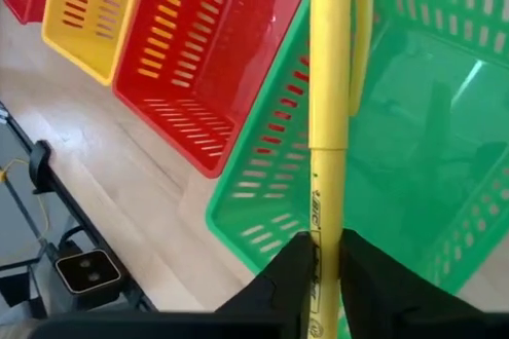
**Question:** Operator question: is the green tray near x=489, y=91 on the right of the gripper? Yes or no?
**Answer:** yes

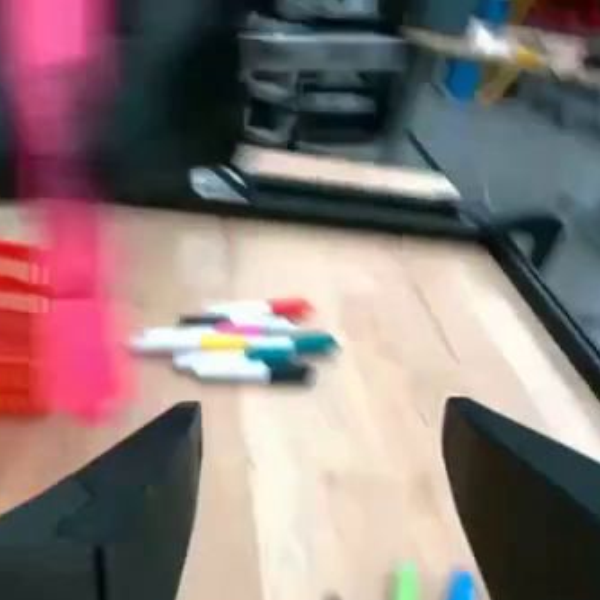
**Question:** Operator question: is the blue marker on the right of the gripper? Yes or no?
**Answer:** yes

